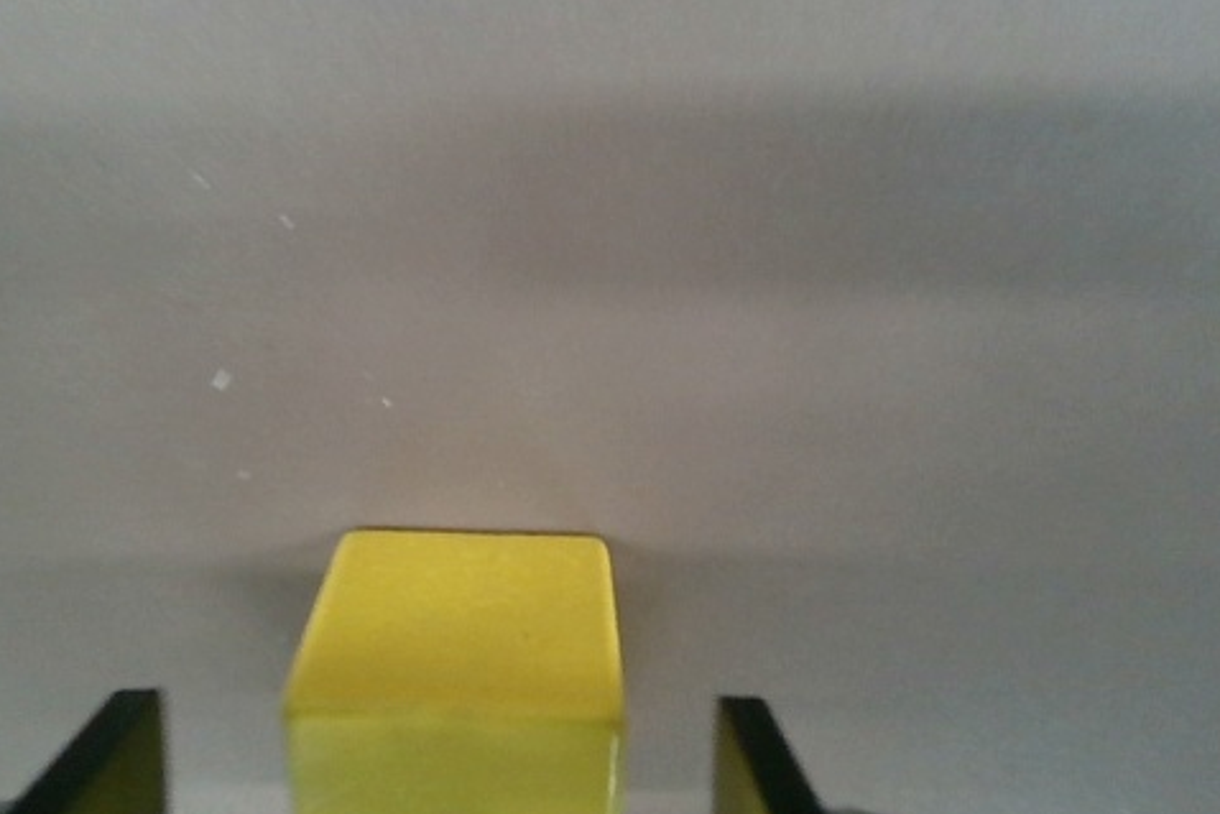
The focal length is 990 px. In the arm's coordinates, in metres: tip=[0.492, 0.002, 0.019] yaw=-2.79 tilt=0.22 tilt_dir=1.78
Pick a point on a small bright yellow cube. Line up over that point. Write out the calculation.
Small bright yellow cube: at (453, 771)
Spot straight below the gripper: (449, 725)
Offset right in the picture ≈ 0.003 m
Offset up in the picture ≈ 0.010 m (measured parallel to the ground, though from here the point appears below the landing spot)
Picture right, in the arm's axes = (cos(yaw), sin(yaw)) = (cos(-2.79), sin(-2.79)) = (-0.939, -0.344)
Picture up, in the arm's axes = (-sin(yaw), cos(yaw)) = (0.344, -0.939)
Move = offset right × picture right + offset up × picture up = 0.003 × (-0.939, -0.344) + 0.010 × (0.344, -0.939) = (0.001, -0.010) m
New position = tip + move = (0.492, 0.002) + (0.001, -0.010) = (0.493, -0.008) m
Length of the move = √(0.001² + (-0.010)²) = 0.010 m
Already lined up (within 0.02 m)? 0.010 < 0.02, so yes
